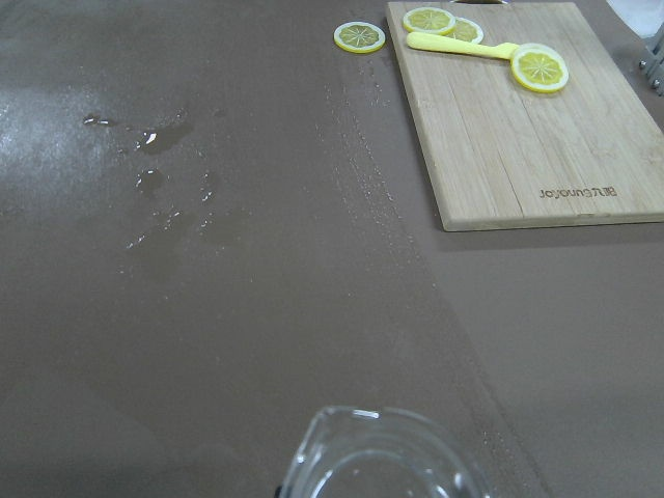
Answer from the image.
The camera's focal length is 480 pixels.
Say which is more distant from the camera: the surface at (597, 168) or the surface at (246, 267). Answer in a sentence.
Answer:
The surface at (597, 168) is further.
